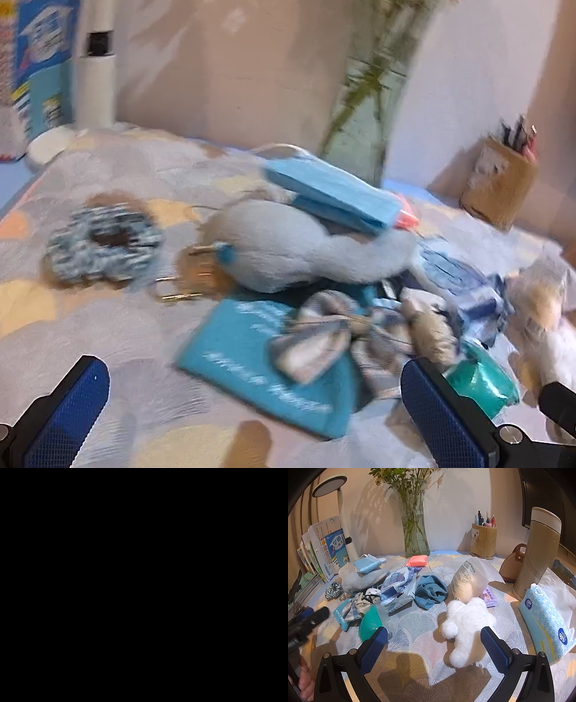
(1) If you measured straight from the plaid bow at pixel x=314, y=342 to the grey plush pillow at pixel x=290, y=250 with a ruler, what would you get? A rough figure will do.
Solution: About 50 mm.
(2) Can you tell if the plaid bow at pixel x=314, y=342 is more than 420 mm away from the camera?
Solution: no
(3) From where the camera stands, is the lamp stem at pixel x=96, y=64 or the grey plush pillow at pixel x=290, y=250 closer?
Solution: The closer one is the grey plush pillow.
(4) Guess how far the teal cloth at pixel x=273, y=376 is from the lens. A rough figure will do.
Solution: Somewhere near 163 mm.
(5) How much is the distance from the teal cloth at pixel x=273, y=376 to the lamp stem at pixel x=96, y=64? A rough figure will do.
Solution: Roughly 374 mm.
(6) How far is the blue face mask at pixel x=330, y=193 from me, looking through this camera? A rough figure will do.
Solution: 206 mm from the camera.
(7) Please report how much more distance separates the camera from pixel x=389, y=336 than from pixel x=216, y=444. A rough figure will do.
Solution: 35 mm behind.
